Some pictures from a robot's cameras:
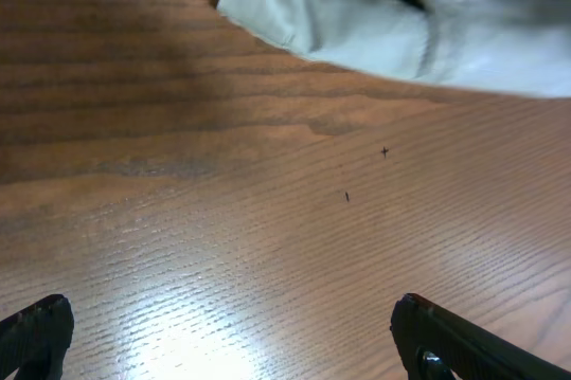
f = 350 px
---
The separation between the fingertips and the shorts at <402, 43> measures 189 millimetres.
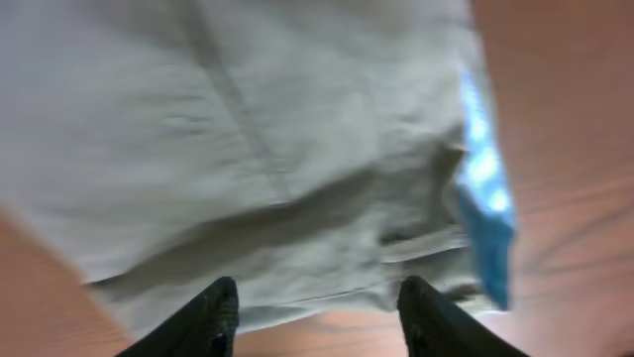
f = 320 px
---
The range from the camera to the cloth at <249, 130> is 196 millimetres.
